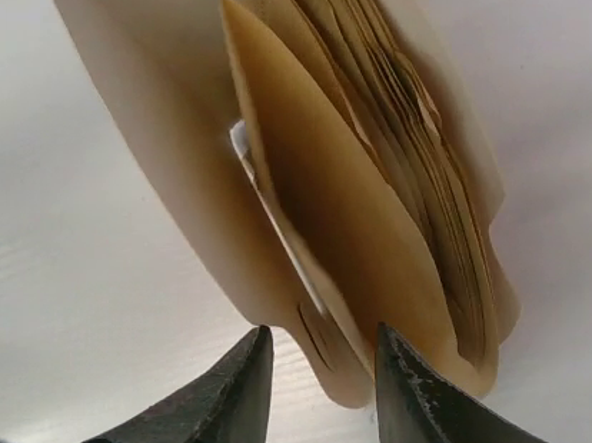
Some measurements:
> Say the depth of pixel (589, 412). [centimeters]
19.2 centimeters.
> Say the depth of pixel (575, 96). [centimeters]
20.9 centimeters.
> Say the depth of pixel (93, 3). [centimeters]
12.2 centimeters.
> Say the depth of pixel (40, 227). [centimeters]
26.5 centimeters.
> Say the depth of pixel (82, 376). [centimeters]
24.9 centimeters.
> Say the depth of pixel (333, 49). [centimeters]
13.5 centimeters.
